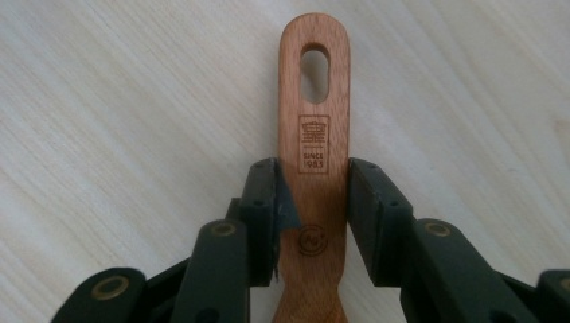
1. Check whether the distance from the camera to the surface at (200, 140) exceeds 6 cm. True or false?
True.
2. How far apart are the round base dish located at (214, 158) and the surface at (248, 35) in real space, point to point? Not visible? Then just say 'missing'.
missing
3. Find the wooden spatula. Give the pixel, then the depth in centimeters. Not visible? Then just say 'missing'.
(313, 135), 9.3 cm
